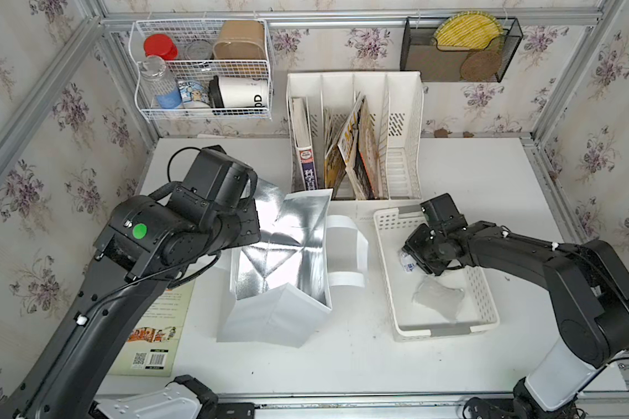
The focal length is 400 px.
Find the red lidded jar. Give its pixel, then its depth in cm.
(160, 45), 93.1 cm
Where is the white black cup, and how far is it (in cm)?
(226, 92), 95.1 cm
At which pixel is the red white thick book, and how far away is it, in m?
(305, 149), 0.863 m
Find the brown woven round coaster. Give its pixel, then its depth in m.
(483, 64), 0.983 m
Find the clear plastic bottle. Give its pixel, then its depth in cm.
(163, 88), 92.9 cm
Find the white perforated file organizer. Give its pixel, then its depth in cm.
(354, 132), 95.6 cm
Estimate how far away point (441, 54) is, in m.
0.949
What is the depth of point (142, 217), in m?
0.396
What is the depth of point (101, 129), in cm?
100.6
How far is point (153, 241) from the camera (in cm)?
38.3
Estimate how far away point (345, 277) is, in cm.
68.3
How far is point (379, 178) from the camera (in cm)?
112.1
